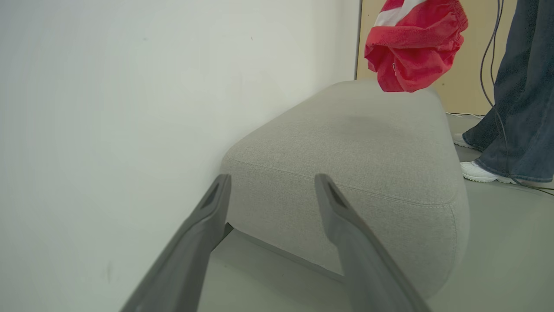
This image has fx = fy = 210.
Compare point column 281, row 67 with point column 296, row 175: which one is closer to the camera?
point column 296, row 175
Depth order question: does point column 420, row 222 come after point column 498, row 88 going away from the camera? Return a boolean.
false
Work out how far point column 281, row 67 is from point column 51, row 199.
roughly 716 mm
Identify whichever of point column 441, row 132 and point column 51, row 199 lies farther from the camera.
point column 441, row 132
